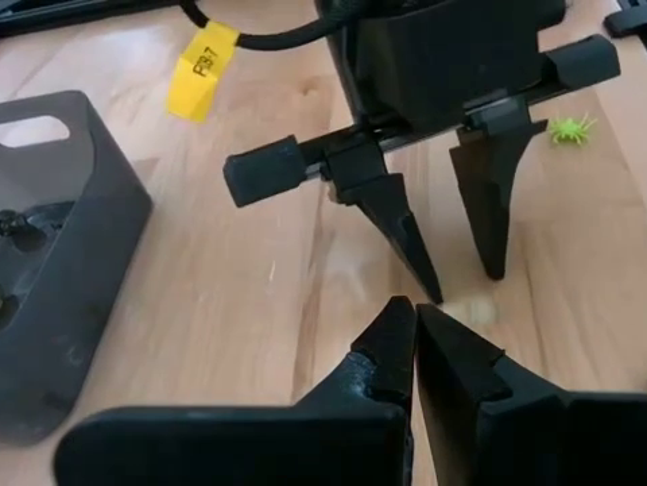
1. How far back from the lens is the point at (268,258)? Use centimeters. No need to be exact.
I'd say 27 cm.
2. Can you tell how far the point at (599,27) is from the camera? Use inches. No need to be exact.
Estimated at 13 in.
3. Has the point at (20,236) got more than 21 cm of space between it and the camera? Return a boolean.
True
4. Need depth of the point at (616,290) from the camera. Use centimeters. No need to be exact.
Depth: 20 cm.
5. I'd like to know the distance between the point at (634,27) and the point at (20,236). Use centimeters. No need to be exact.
roughly 48 cm
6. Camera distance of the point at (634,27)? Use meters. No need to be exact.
Somewhere near 0.30 m.
